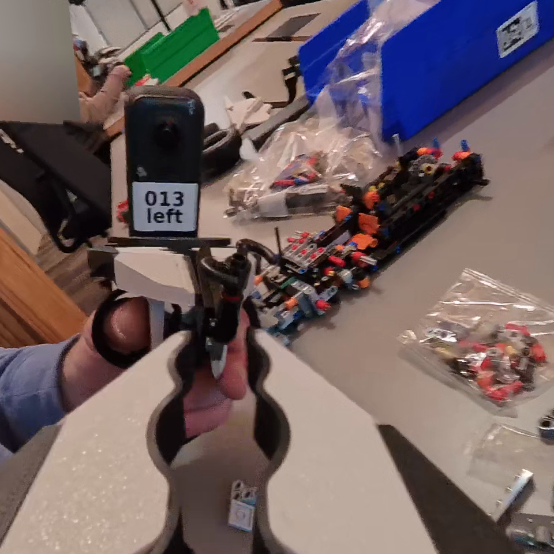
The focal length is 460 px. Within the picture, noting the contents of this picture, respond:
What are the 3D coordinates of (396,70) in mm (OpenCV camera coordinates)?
(109, -188, 531)

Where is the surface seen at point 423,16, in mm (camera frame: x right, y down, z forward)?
(127, -225, 515)

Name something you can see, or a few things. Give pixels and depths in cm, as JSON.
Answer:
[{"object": "long partly built lego chassis", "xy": [378, 213], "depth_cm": 42.5}, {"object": "blue bin", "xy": [504, 22], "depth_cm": 55.7}]

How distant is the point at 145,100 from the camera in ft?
0.897

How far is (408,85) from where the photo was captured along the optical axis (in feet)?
1.783

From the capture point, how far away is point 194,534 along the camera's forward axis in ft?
0.905

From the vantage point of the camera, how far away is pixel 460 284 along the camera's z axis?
1.125ft

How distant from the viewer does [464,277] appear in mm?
343

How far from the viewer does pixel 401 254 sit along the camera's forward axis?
416 mm

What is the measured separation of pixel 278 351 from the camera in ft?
0.384

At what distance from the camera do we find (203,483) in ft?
1.011
